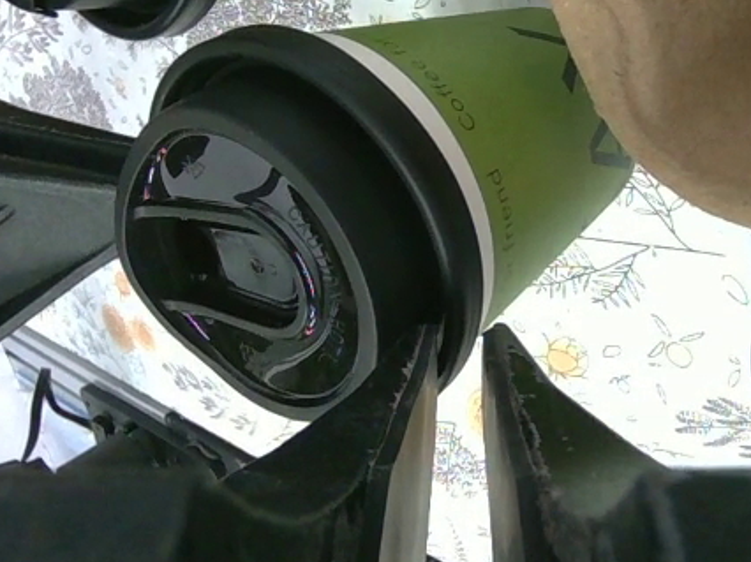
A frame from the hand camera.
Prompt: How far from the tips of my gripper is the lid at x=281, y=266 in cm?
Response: I estimate 3.7 cm.

